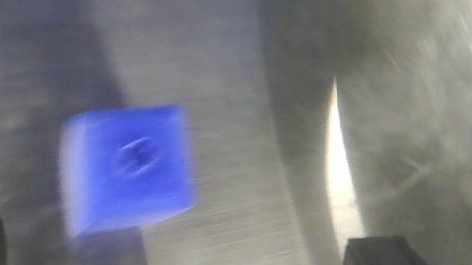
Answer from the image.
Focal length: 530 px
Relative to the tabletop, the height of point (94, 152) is 6.4cm.
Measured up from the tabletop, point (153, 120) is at 6.5cm.
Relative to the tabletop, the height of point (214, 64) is 0.0cm.
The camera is 26.0cm above the tabletop.
